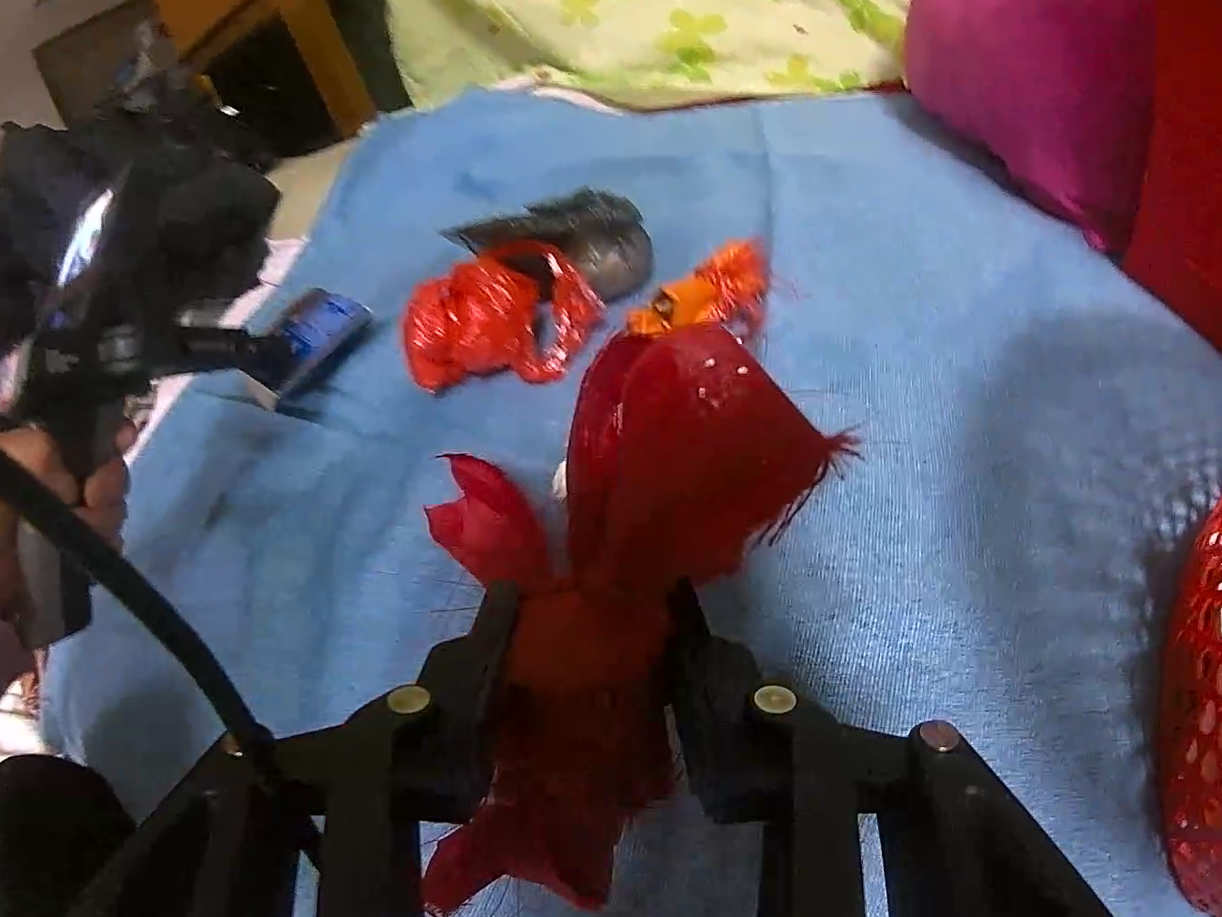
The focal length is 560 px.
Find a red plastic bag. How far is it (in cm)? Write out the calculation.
Position in the image: (470, 320)
Opposite edges: (403, 322), (602, 306)
Size in pixels = sqrt((602 - 403)^2 + (322 - 306)^2) = 200 px
True size ≈ 10.1 cm
Depth = focal length * true size / size in pixels = 560 * 10.1 / 200 = 28.3 cm
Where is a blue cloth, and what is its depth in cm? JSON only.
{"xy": [985, 575], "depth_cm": 13.8}
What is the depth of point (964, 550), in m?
0.146
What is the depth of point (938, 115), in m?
0.369
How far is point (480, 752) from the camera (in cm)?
7.2
